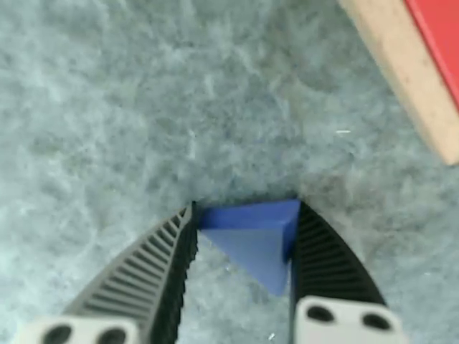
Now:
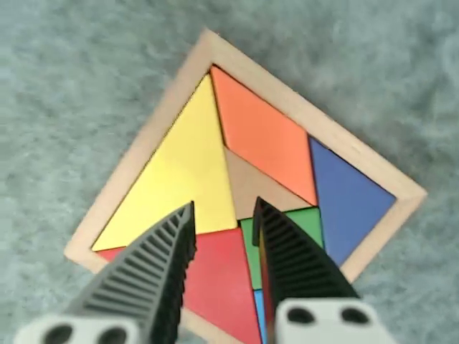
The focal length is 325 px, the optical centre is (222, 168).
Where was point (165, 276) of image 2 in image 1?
on the gripper
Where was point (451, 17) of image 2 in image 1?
out of view
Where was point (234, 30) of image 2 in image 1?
out of view
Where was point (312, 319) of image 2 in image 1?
on the gripper
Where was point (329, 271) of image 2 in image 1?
on the gripper
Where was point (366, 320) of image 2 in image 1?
on the gripper
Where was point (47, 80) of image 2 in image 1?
out of view
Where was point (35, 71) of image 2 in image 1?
out of view
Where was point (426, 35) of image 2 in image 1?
out of view
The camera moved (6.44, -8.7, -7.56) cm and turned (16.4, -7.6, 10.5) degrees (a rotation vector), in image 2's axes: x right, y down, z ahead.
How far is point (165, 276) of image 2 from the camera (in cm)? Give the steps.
Match in image 1: it moves with the camera, so can't triangulate
Depth: about 9.0 cm
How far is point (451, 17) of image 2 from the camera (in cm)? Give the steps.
Match in image 1: out of view, so can't triangulate
Depth: about 12.6 cm
